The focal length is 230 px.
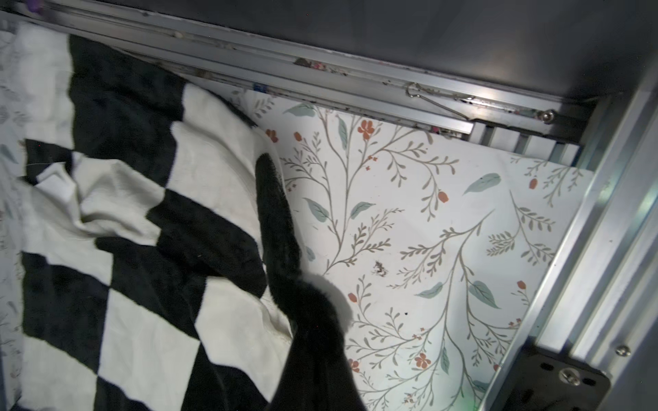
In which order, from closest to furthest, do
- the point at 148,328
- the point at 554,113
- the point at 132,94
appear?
the point at 554,113 < the point at 132,94 < the point at 148,328

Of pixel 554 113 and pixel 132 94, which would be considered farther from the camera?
pixel 132 94

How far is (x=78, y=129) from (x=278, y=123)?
257 mm

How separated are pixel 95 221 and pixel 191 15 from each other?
26.2 cm

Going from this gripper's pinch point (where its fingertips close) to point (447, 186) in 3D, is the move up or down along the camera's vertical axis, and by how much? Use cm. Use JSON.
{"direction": "up", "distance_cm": 6.5}

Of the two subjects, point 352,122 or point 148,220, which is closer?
point 352,122

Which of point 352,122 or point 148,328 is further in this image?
point 148,328

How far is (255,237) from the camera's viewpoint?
263mm

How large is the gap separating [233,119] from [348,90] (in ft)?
0.41

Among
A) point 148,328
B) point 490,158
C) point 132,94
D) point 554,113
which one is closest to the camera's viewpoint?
point 490,158

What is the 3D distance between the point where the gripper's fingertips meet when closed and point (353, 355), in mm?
209

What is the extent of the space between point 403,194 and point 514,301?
0.14 m

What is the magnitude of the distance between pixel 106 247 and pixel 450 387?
430 millimetres

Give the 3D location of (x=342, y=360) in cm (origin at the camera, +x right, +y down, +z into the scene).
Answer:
(0.7, 4.5, 7.1)

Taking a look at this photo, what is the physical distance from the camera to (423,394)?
0.846 feet

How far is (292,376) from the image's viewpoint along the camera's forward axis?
2.53 inches

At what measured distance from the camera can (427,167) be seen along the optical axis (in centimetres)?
21.8

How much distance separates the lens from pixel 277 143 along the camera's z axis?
24.2 cm

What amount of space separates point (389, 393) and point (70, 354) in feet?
1.58

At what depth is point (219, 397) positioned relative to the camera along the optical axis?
1.010 feet

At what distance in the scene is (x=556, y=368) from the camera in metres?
0.22

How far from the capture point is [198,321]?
0.28 m

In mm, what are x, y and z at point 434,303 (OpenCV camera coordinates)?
(118, 97, 238)

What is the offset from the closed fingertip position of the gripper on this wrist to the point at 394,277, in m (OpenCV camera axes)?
(0.077, 0.022, 0.147)

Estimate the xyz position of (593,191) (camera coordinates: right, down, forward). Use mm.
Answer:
(231, -9, 195)

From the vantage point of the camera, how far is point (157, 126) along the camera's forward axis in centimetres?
25.3

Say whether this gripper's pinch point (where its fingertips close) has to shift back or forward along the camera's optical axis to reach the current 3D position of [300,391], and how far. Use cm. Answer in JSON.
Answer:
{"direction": "back", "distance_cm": 3.5}
